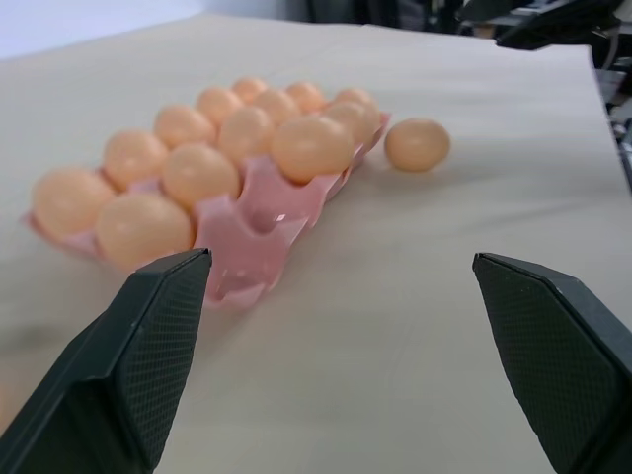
Q1. Answer this for the image: pixel [496, 296] closer to the camera than pixel [553, 431]? (Y/N)
A1. N

Q2. Which is further into the scene, pixel [42, 219] or pixel [156, 167]?
A2. pixel [156, 167]

Q3. Guess how far pixel [308, 160] is from the lens. Give it in m.
A3. 0.207 m

